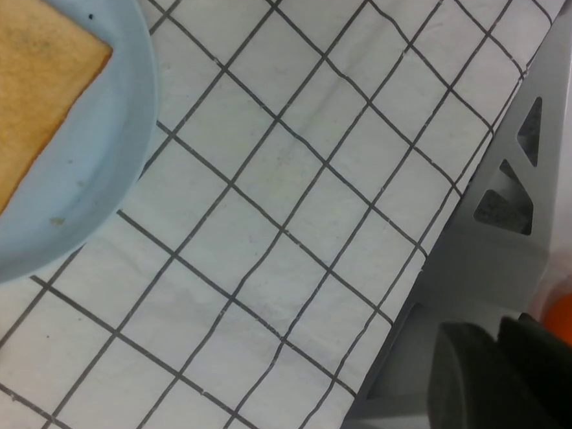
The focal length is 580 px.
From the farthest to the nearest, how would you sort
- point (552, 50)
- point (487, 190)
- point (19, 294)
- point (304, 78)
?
point (487, 190) → point (552, 50) → point (304, 78) → point (19, 294)

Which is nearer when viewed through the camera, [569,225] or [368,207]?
[368,207]

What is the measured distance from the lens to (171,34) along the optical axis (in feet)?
1.019

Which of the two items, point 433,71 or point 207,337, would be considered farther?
point 433,71

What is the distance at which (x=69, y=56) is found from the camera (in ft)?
0.871

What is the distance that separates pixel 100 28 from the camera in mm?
291

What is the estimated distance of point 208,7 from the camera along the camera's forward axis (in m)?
0.319

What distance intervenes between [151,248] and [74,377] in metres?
0.073

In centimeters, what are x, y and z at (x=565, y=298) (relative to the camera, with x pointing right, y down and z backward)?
(27.6, 8.3, -59.3)

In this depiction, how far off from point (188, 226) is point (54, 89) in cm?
9.5

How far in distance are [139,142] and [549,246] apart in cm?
44.5

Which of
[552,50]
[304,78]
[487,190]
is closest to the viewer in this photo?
[304,78]

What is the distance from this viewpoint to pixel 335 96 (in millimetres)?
351

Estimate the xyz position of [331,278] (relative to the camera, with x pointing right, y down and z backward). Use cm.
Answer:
(2.7, 3.8, -34.7)

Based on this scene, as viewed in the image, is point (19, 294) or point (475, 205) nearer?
point (19, 294)

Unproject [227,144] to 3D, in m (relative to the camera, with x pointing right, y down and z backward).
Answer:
(-0.032, -0.039, -0.322)

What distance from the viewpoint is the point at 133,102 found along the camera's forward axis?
0.962 ft

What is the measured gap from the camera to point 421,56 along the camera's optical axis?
0.378 metres

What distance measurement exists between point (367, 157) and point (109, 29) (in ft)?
0.538

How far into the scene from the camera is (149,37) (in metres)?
0.302

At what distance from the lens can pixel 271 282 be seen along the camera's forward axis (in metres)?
0.330

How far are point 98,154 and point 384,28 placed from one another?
192 mm

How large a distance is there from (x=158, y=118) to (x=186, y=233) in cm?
6.2
